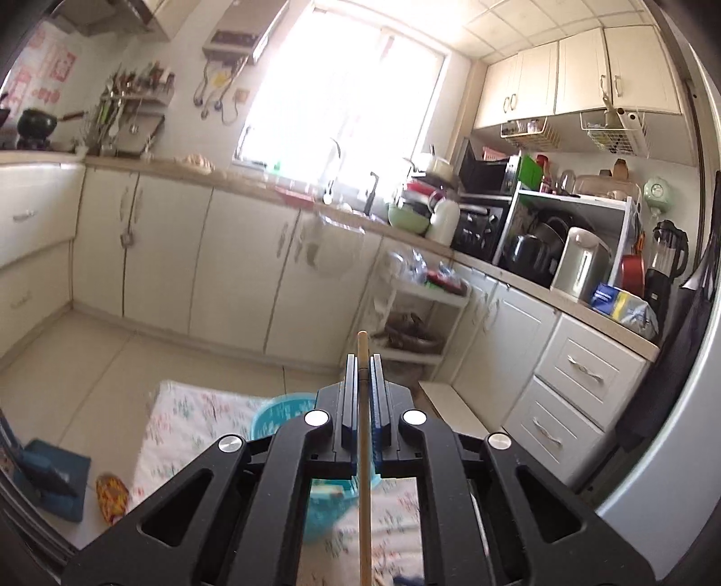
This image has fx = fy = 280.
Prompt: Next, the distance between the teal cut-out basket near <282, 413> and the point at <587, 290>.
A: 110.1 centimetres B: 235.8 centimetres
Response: A

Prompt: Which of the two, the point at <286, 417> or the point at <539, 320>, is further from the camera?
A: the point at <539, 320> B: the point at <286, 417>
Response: A

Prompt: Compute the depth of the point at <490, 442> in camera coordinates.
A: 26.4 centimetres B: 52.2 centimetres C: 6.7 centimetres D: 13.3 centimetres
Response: C

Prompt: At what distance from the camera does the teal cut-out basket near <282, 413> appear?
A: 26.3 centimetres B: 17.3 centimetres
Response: A

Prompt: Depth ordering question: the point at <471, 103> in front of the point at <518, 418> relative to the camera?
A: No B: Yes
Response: A

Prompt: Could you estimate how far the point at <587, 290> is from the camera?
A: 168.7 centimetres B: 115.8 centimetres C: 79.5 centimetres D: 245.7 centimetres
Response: C

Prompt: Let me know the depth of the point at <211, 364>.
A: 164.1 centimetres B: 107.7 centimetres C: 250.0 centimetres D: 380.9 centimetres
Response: B

